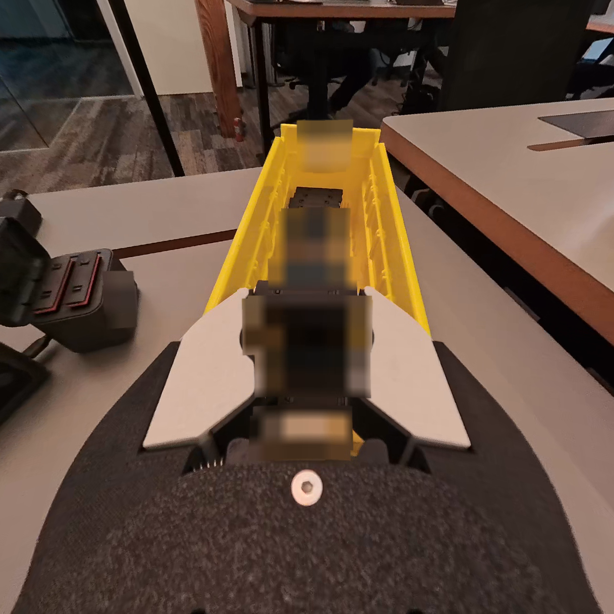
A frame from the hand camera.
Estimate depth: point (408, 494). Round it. 5 cm from the camera.
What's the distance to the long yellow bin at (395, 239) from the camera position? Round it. I'd estimate 17 cm.
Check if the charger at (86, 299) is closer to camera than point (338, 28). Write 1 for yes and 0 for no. 1
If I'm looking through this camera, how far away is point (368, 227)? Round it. That's 25 cm.
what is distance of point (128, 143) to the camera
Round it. Estimated at 214 cm.
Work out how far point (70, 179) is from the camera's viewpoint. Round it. It's roughly 176 cm from the lens.
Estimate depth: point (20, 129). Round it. Roughly 223 cm.
